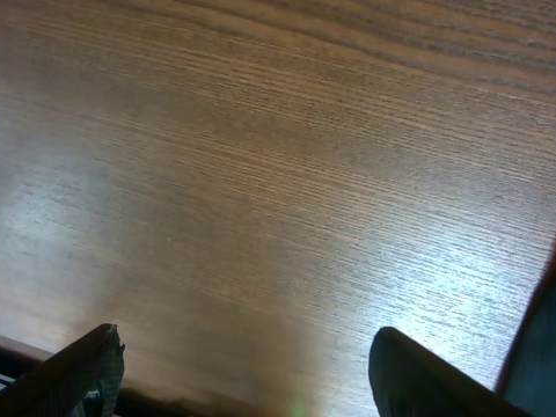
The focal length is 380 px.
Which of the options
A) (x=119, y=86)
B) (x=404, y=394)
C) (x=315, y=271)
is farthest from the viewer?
(x=315, y=271)

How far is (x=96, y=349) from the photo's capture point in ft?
0.250

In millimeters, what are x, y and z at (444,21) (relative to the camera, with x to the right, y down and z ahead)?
(80, -90, 188)

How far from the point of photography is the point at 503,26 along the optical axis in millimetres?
186

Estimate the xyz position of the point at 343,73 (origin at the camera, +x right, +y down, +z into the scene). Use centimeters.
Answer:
(3.4, -7.2, 20.3)

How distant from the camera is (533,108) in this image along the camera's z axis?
0.198m

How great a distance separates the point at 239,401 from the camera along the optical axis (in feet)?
1.039

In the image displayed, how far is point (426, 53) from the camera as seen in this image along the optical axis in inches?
7.64

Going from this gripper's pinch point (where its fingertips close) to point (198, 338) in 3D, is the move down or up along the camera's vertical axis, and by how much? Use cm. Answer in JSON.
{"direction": "down", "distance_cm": 6.9}

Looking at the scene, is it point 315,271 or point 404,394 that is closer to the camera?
point 404,394

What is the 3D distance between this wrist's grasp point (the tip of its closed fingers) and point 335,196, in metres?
0.149

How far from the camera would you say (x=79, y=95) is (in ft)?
0.745

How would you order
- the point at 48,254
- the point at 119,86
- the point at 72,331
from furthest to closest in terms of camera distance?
the point at 72,331
the point at 48,254
the point at 119,86

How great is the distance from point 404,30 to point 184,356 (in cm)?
27.7

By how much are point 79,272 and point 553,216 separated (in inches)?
12.56

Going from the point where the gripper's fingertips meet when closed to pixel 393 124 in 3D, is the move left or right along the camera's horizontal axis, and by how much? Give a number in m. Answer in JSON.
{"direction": "right", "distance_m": 0.071}

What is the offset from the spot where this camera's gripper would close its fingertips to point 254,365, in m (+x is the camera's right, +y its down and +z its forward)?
(-0.011, 0.090, 0.203)

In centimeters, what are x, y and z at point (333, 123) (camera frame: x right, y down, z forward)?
(3.0, -4.8, 21.4)

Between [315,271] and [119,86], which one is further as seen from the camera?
[315,271]

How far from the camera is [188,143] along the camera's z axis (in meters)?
0.230

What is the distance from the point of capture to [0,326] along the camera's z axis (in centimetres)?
32.7

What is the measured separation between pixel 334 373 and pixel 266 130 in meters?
0.190

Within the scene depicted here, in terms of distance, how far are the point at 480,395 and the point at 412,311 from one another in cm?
20.4

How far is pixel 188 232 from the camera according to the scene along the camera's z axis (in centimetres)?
25.6

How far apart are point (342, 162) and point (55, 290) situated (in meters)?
0.253

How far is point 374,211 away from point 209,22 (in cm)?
14.3

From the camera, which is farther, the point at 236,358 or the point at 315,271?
the point at 236,358
